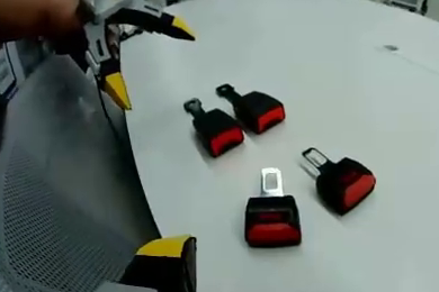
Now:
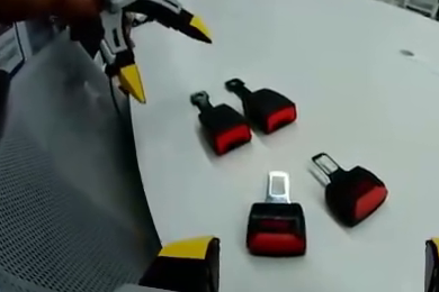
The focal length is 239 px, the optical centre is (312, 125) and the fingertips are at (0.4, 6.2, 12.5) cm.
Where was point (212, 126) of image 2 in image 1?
[206, 130]
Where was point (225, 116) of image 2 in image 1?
[218, 120]
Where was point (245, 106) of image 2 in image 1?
[236, 109]
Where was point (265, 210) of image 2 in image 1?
[260, 204]
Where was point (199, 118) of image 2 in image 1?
[193, 124]
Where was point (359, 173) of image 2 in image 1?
[347, 164]
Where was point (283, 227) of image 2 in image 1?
[277, 218]
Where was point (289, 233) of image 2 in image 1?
[284, 223]
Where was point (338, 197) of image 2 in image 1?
[328, 187]
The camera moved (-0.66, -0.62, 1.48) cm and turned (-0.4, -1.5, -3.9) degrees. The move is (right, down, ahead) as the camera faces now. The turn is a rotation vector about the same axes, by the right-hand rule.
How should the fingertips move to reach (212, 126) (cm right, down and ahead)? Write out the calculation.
Same point in image 1: (206, 130)
Lens distortion: small
Without the rotation = (206, 130) rotated by (0.4, 1.5, 3.9) degrees = (213, 121)
Disparity in y = 121 − 126 = -5 px, too small to triangulate
Depth ≈ 27.0 cm
Right of the camera ≈ -12.0 cm
Down from the camera ≈ 0.1 cm
Offset = (right, down, depth) − fingertips = (-12.0, 0.1, 27.0) − (0.4, 6.2, 12.5) = (-12.4, -6.1, 14.5) cm
Would the fingertips close on that exact spot? no
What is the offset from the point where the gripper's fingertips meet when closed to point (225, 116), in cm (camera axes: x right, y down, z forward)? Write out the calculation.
Same point in image 1: (218, 120)
Lens distortion: small
Without the rotation = (218, 120) rotated by (0.4, 1.5, 3.9) degrees = (226, 112)
Disparity in y = 112 − 116 = -4 px, too small to triangulate
Depth ≈ 28.7 cm
Right of the camera ≈ -10.9 cm
Down from the camera ≈ -1.2 cm
Offset = (right, down, depth) − fingertips = (-10.9, -1.2, 28.7) − (0.4, 6.2, 12.5) = (-11.3, -7.4, 16.2) cm
Would the fingertips close on that exact spot? no
